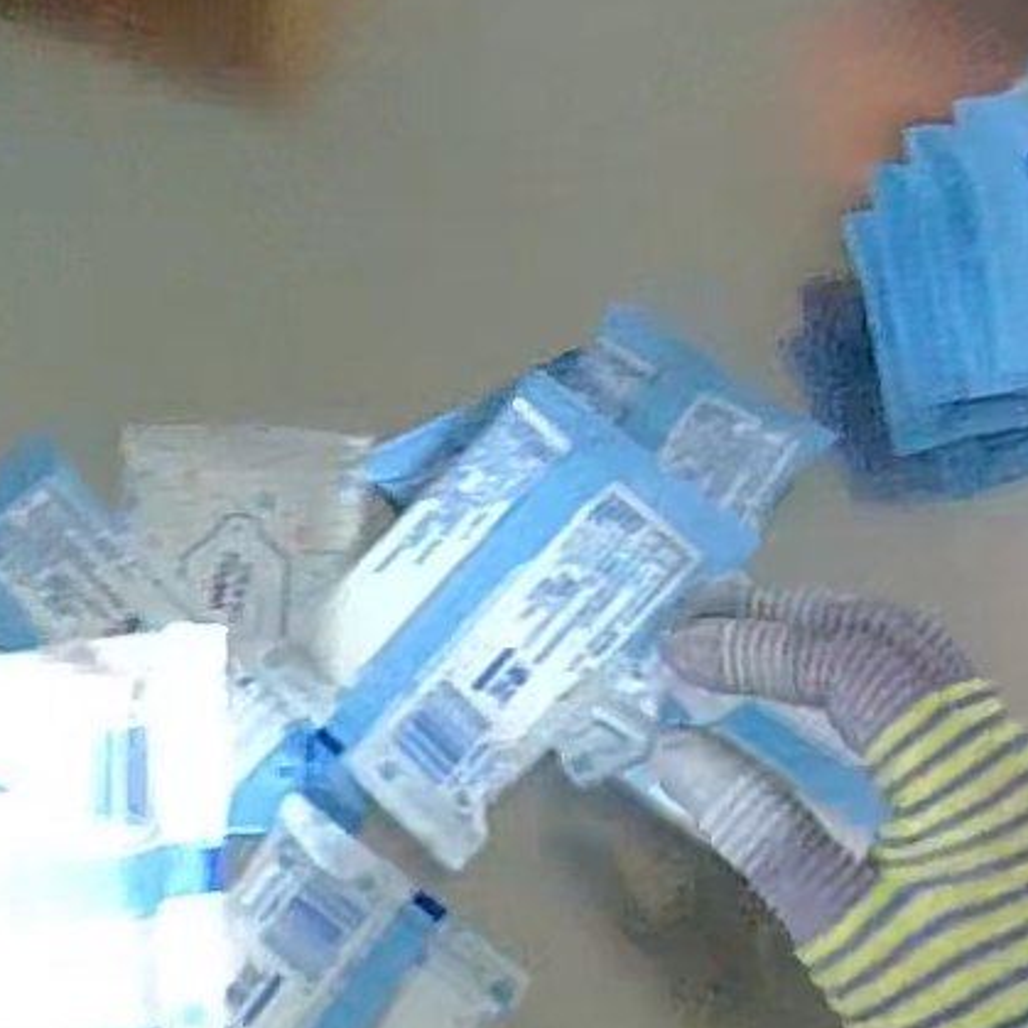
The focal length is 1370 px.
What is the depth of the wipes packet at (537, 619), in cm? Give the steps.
Opposite edges: (650, 452), (352, 779)
True size ~ 13.3 cm
Size in pixels = sqrt((650 - 352)**2 + (779 - 452)**2) = 442 px
Distance = focal length * true size / size in pixels = 1370 * 13.3 / 442 = 41.2 cm
